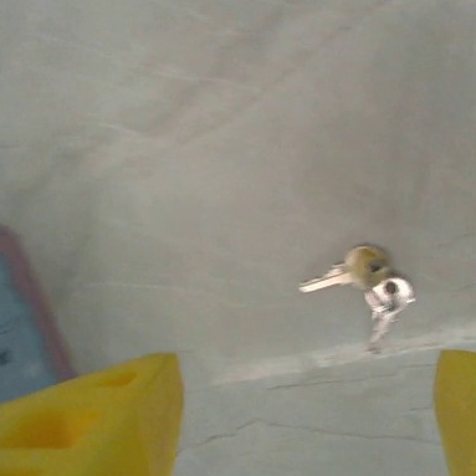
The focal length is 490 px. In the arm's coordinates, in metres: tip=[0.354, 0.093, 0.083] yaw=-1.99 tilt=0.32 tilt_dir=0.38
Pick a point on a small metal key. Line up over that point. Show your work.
Small metal key: pixel (363, 269)
Spot straight below the gripper: (354, 250)
Error right in the image ≈ 0.004 m
Error up in the image ≈ -0.006 m
Image right, in the arm's axes = (cos(yaw), sin(yaw)) = (cos(-1.99), sin(-1.99)) = (-0.407, -0.913)
Image up, in the arm's axes = (-sin(yaw), cos(yaw)) = (0.913, -0.407)
Move = error right × image right + error up × image up = 0.004 × (-0.407, -0.913) + (-0.006) × (0.913, -0.407) = (-0.007, -0.001) m
Target = tip + move = (0.354, 0.093) + (-0.007, -0.001) = (0.347, 0.092) m
Length of the move = √((-0.007)² + (-0.001)²) = 0.007 m
Lined up to begin with (within 0.02 m)? 0.007 < 0.02, so yes
